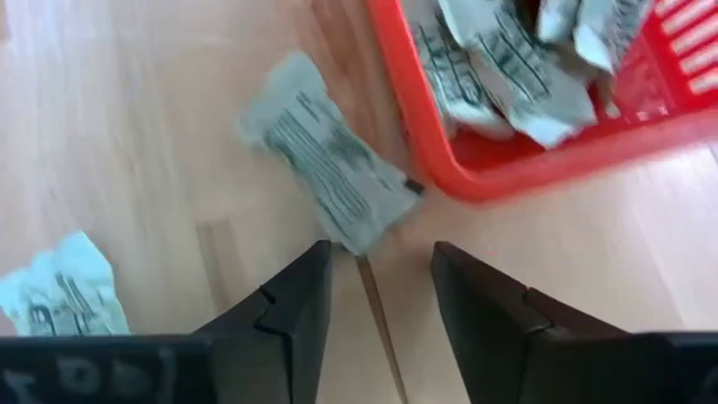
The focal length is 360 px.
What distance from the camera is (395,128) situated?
4.32 inches

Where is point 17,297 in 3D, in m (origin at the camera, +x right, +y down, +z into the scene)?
(-0.088, 0.025, 0.094)

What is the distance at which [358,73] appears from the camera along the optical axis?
0.113 meters

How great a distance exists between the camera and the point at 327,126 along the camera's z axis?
0.108 meters

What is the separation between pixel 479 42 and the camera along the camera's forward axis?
0.095 metres

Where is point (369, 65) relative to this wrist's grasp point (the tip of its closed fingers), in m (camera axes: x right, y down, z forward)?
(-0.006, -0.060, 0.004)

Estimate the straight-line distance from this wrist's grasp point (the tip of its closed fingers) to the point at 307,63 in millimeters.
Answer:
65

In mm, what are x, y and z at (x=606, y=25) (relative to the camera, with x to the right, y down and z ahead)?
(66, -46, 95)

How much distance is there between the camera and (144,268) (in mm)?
101

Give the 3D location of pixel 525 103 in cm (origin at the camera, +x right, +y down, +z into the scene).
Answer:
(4.4, -2.5, 9.4)

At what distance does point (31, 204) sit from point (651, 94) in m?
0.185

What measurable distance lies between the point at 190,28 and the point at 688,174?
6.30 inches

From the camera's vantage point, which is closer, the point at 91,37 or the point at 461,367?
the point at 461,367

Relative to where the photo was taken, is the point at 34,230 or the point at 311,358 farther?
the point at 34,230

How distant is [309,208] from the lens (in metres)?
0.105

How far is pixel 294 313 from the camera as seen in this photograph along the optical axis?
0.065m

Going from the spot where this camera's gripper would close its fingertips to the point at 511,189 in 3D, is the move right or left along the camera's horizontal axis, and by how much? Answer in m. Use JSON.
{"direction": "right", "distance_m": 0.020}

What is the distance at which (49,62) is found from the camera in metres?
0.110

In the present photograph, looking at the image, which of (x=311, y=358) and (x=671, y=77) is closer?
(x=311, y=358)

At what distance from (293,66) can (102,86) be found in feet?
0.190

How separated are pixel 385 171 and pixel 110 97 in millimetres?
85

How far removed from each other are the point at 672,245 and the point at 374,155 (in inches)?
3.62

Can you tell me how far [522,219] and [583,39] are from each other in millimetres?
50

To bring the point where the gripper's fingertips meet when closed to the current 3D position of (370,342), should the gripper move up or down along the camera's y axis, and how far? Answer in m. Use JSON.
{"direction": "down", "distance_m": 0.020}

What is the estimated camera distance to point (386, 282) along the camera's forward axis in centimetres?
10.3
